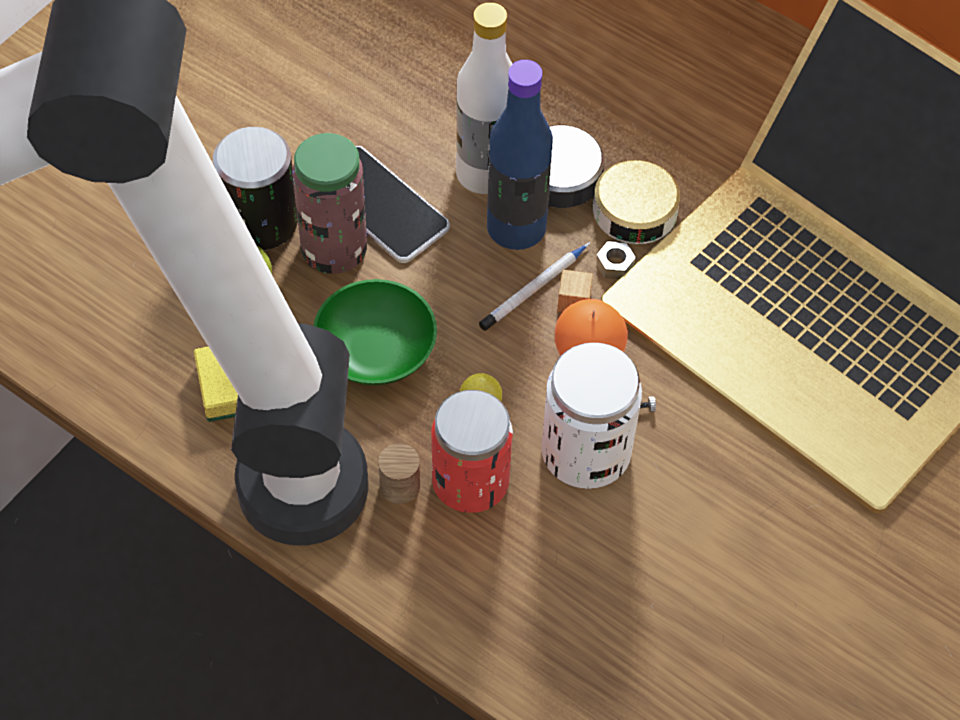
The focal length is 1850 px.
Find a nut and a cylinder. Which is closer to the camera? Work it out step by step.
Nut: pixel (615, 252), depth ≈ 183.0 cm
Cylinder: pixel (399, 473), depth ≈ 165.0 cm
Depths: 165.0 < 183.0
Closer: cylinder
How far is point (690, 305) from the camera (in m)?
1.793
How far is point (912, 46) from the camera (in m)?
1.750
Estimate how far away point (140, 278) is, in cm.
181.3
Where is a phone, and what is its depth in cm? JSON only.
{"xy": [397, 212], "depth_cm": 185.1}
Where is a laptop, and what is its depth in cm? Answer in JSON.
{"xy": [829, 261], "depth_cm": 182.3}
